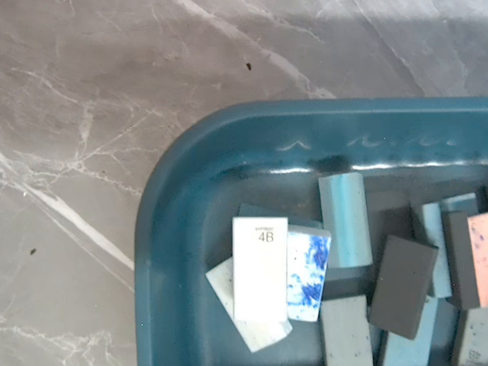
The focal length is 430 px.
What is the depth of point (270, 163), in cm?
21.9
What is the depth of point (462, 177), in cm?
23.8
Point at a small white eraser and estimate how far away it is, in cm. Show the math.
Position in the image: (257, 235)
Edge pixels: (259, 217), (259, 321)
Span in the image = 321 - 217 = 104 px
Physical span ≈ 4.4 cm
Depth = focal length · physical span / span in the image = 430 · 4.4 / 104 = 18.2 cm
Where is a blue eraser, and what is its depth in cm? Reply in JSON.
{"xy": [342, 190], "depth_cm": 21.3}
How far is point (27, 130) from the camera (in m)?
0.213
